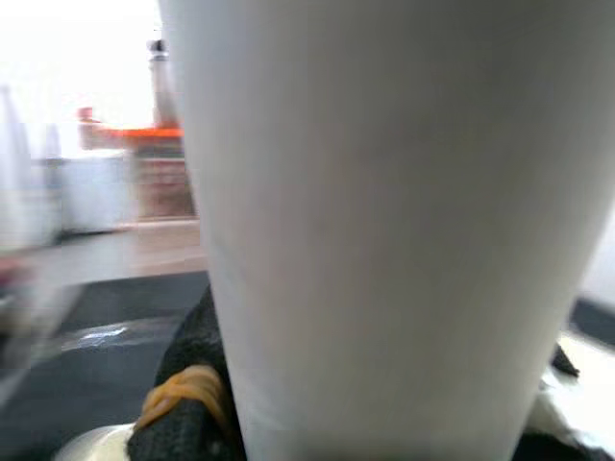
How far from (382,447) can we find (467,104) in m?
0.058

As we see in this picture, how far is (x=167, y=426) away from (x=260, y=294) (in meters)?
0.028

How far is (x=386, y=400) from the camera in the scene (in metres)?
0.062

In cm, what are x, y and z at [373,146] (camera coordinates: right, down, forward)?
(0.8, -1.0, 4.7)

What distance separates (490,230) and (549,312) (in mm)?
22

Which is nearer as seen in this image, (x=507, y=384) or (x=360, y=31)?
(x=360, y=31)

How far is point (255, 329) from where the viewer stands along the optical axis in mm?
64

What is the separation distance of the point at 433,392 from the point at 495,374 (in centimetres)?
1.0

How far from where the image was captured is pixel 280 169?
51 millimetres

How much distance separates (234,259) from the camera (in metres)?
0.062

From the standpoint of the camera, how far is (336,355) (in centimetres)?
6.0

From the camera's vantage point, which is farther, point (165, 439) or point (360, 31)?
point (165, 439)

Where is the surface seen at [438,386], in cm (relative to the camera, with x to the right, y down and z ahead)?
(2.1, 2.5, 6.1)

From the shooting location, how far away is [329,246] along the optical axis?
53mm

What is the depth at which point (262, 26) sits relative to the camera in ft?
0.149

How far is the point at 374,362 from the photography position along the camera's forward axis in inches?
2.33

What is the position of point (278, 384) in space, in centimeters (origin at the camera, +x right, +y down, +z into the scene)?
(-0.5, 2.7, 6.6)

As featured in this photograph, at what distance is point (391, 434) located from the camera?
0.214 feet

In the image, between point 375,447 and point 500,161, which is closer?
point 500,161

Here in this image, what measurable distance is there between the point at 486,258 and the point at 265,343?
36mm

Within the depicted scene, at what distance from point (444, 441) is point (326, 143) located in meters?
0.055
